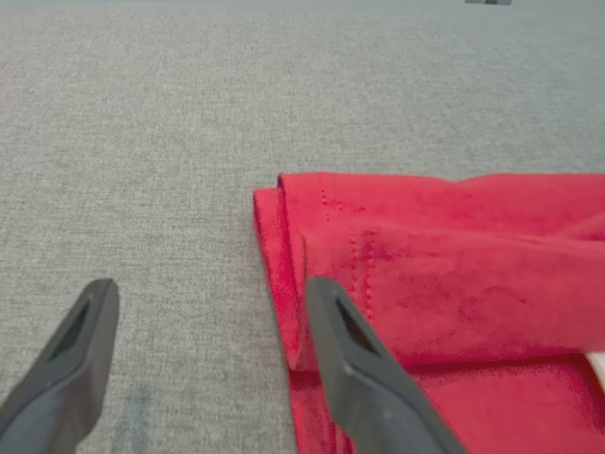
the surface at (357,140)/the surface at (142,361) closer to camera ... The surface at (142,361).
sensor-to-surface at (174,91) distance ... 0.229 m.
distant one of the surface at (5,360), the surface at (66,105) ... The surface at (66,105).
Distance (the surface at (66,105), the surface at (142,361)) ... 0.144 m.
